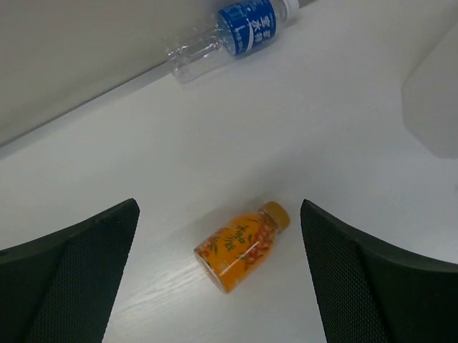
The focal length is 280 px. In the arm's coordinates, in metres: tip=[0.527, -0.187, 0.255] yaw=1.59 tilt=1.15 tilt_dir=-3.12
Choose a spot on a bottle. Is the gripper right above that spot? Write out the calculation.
Bottle: at (240, 246)
Where the gripper would land: (224, 229)
Gap right in the image ≈ 0.019 m
Gap up in the image ≈ -0.018 m
Image right, in the arm's axes = (cos(yaw), sin(yaw)) = (cos(1.59), sin(1.59)) = (-0.019, 1.000)
Image up, in the arm's axes = (-sin(yaw), cos(yaw)) = (-1.000, -0.019)
Move = gap right × image right + gap up × image up = 0.019 × (-0.019, 1.000) + (-0.018) × (-1.000, -0.019) = (0.018, 0.019) m
Target = tip + move = (0.527, -0.187) + (0.018, 0.019) = (0.545, -0.168) m
Length of the move = √(0.018² + 0.019²) = 0.026 m
Lined up (within 0.02 m)? 0.026 ≥ 0.02, so no
